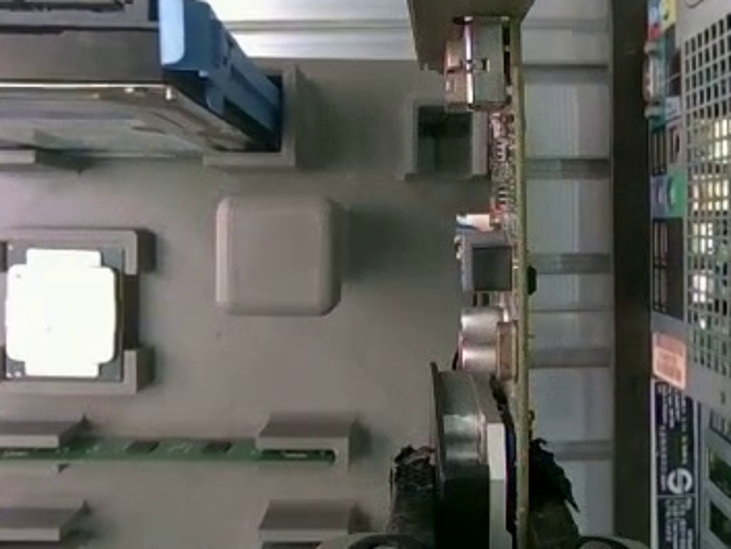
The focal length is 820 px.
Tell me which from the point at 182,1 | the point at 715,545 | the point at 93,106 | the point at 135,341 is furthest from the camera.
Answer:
the point at 135,341

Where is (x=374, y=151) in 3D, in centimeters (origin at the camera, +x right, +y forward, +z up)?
(0.4, 33.4, 5.1)

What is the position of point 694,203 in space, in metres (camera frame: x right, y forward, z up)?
(0.113, 0.271, 0.024)

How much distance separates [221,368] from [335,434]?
5.7 centimetres

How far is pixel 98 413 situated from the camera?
1.138ft

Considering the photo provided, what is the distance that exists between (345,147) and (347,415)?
0.111 meters

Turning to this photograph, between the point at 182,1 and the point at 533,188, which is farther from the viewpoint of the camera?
the point at 533,188

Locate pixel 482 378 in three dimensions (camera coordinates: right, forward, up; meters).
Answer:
(0.022, 0.151, -0.019)

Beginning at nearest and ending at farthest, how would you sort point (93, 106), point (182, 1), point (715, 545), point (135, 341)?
point (182, 1) < point (93, 106) < point (715, 545) < point (135, 341)

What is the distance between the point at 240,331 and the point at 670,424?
0.179 meters

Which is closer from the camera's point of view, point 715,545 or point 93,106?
point 93,106

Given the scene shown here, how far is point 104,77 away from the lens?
0.188m

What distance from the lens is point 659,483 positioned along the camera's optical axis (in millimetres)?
322

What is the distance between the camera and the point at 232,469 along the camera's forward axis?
34.5cm

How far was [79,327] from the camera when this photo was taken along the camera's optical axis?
1.081 feet

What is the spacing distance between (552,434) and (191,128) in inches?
7.74

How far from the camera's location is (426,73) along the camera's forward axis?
33.1 centimetres

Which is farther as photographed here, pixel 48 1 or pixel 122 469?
pixel 122 469

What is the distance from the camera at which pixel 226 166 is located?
310mm

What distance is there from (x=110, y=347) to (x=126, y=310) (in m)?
0.017

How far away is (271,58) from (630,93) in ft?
0.479

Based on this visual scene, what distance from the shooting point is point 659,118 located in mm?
304

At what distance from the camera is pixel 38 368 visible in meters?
0.333
